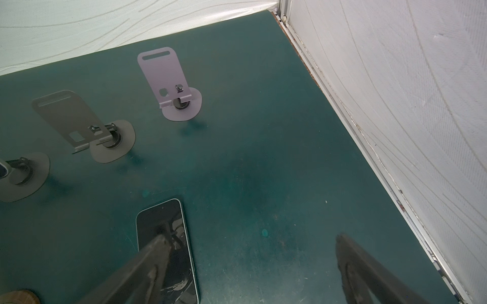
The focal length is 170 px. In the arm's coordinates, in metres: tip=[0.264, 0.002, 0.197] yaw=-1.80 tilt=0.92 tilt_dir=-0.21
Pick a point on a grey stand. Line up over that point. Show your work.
Grey stand: at (61, 107)
Going straight down, the gripper lands at: (253, 238)
Gap right in the picture ≈ -0.270 m
Gap up in the picture ≈ 0.161 m
Picture right, in the arm's axes = (cos(yaw), sin(yaw)) = (cos(-1.80), sin(-1.80)) = (-0.227, -0.974)
Picture up, in the arm's axes = (-sin(yaw), cos(yaw)) = (0.974, -0.227)
Move = gap right × picture right + gap up × picture up = -0.270 × (-0.227, -0.974) + 0.161 × (0.974, -0.227) = (0.218, 0.226) m
New position = tip + move = (0.264, 0.002) + (0.218, 0.226) = (0.482, 0.228) m
Length of the move = √(0.218² + 0.226²) = 0.314 m
Already lined up (within 0.02 m)? 0.314 ≥ 0.02, so no
